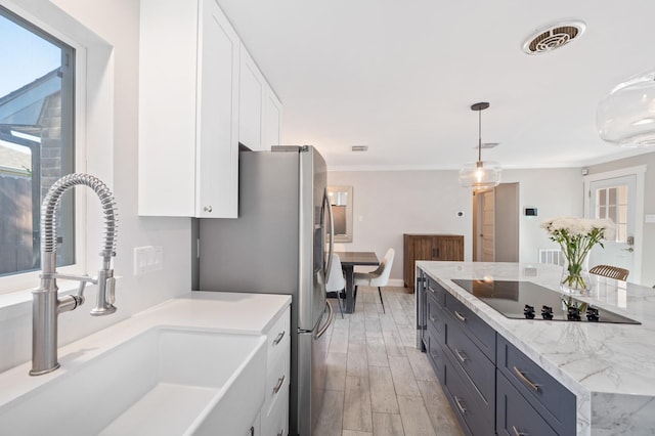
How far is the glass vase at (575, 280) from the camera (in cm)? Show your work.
Edge pixels: (586, 258), (586, 296)
Actual span ~ 22.1 cm
Apparent span = 296 - 258 = 38 px
Focal length ~ 270 px
Depth = focal length * actual span / apparent span = 270 * 22.1 / 38 = 157.0 cm
